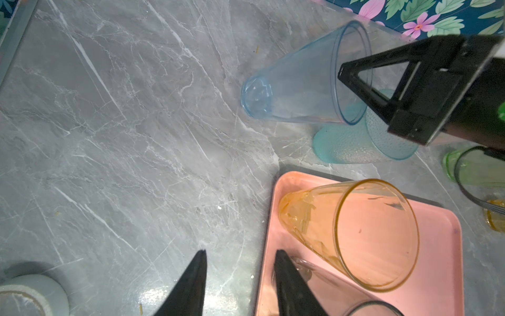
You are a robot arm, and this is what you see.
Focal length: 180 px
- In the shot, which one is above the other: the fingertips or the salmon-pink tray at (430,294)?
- The fingertips appear above the salmon-pink tray at (430,294) in the shot.
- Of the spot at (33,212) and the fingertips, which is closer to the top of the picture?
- The spot at (33,212) is closer to the top edge than the fingertips.
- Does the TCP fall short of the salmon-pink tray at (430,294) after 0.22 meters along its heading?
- no
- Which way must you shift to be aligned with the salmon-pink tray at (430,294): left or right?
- Right, as far as I can tell.
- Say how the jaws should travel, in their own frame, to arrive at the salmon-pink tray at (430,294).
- Move the gripper 0.336 meters to the right, 0.251 meters down and 0.115 meters forward.
